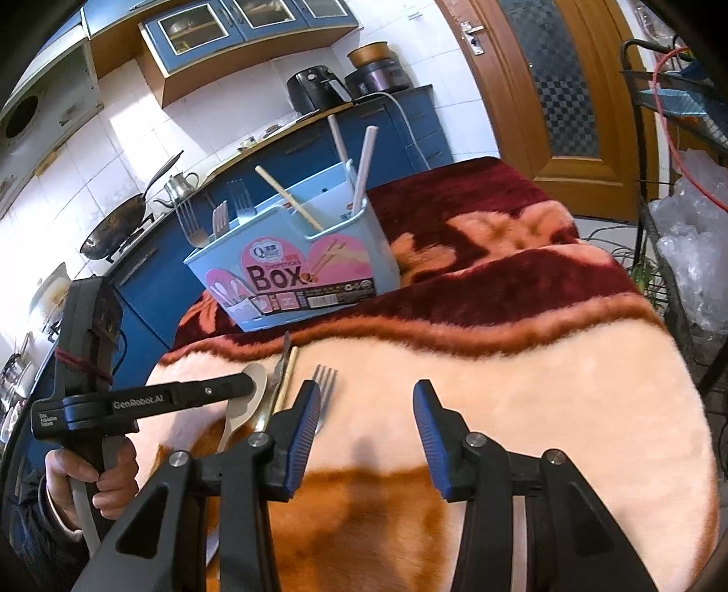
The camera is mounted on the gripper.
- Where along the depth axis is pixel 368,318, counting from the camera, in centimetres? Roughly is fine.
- The camera is 22 centimetres from pixel 368,318.
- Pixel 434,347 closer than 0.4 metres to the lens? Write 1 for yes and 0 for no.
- 1
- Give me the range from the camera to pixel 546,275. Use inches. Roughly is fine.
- It's 7 inches away.
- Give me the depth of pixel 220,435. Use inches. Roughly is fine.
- Roughly 8 inches from the viewpoint.
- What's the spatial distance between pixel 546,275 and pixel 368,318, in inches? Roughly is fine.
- 6 inches
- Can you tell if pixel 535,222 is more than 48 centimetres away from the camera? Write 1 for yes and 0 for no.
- 0
